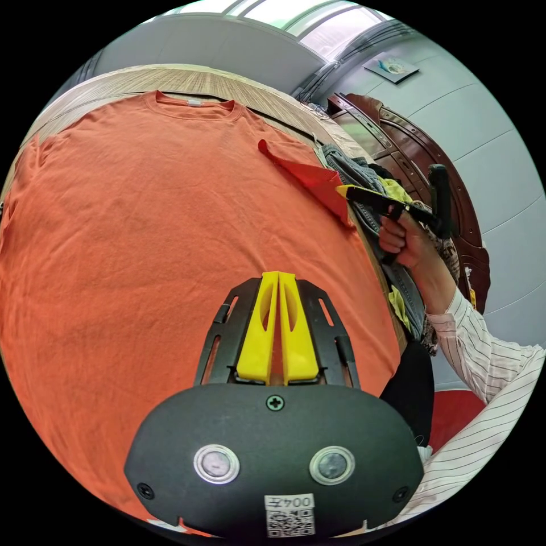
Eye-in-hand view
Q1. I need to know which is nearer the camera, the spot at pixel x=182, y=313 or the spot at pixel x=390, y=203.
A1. It's the spot at pixel x=182, y=313.

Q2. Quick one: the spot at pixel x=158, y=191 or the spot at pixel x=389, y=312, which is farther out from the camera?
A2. The spot at pixel x=389, y=312 lies farther out.

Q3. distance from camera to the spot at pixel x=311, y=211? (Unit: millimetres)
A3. About 275 mm.

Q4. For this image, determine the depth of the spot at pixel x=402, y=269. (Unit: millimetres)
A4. Approximately 358 mm.

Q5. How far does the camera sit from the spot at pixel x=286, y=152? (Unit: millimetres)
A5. 293 mm from the camera.

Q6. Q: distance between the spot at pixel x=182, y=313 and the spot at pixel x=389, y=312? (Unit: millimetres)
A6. Approximately 439 mm.

